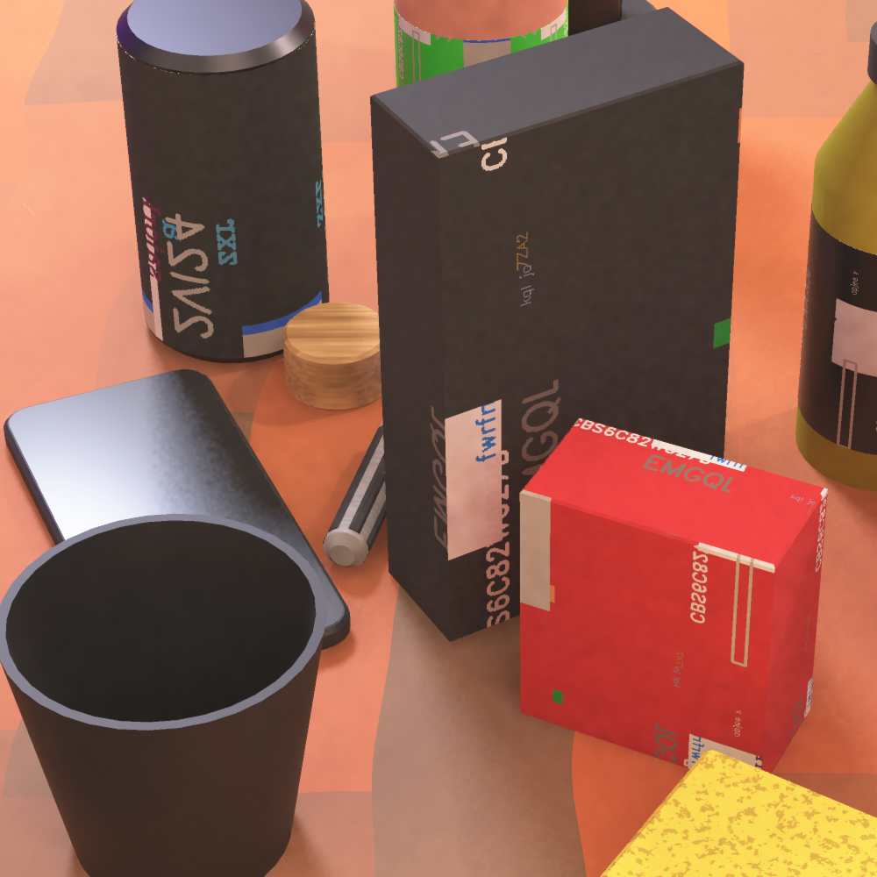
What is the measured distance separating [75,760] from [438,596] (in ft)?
0.520

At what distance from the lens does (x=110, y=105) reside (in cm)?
112.7

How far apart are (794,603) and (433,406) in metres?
0.119

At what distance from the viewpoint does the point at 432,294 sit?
78.9 centimetres

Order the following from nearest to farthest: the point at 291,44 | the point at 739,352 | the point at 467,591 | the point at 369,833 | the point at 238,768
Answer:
the point at 238,768 < the point at 369,833 < the point at 467,591 < the point at 291,44 < the point at 739,352

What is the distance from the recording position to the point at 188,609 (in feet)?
2.617

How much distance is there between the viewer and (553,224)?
79.0cm

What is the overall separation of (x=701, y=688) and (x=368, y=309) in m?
0.232

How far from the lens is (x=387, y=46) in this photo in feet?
3.809

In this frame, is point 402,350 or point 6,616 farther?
point 402,350

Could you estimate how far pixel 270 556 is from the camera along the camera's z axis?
0.778 m

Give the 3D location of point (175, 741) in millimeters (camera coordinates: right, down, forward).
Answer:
(-67, 78, 721)

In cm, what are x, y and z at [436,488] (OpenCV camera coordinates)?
(-0.1, 1.5, 83.1)

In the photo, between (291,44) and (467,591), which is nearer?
(467,591)

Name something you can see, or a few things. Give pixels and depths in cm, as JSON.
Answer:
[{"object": "cylinder", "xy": [333, 356], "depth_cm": 94.6}, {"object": "box", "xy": [545, 282], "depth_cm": 80.1}]

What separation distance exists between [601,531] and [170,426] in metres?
0.212

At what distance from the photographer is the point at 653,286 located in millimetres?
823

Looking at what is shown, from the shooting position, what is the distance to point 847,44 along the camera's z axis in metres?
1.155
